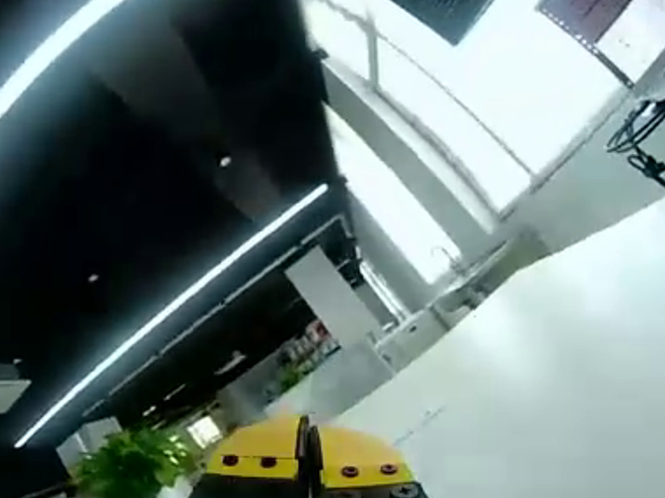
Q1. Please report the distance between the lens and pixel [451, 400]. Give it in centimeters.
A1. 47.0 centimeters

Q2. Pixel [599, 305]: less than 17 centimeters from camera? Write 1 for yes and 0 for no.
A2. 0

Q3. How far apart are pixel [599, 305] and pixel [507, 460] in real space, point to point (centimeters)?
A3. 21.6 centimeters

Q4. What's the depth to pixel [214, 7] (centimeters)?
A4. 185.3 centimeters

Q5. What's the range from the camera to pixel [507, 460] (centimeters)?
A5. 22.7 centimeters

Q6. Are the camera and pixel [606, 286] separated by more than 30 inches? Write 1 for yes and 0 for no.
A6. 0

